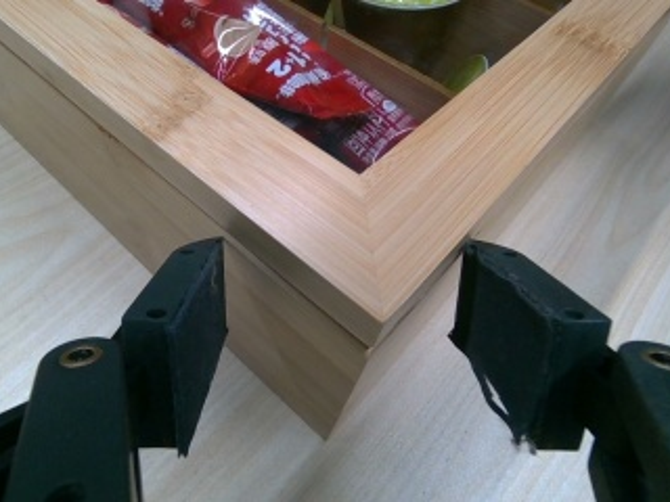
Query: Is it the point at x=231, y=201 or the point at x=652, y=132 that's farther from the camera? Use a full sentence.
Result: Depth comparison of the point at x=231, y=201 and the point at x=652, y=132: the farther is the point at x=652, y=132.
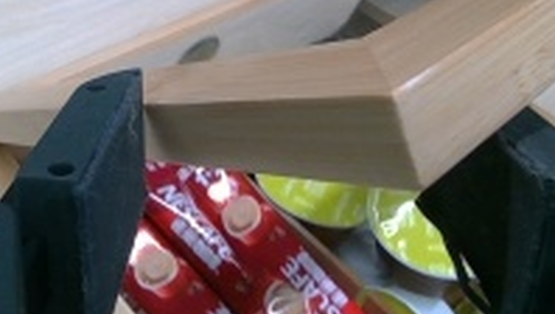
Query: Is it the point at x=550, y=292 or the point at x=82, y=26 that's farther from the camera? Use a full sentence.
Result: Depth comparison of the point at x=550, y=292 and the point at x=82, y=26: the farther is the point at x=82, y=26.
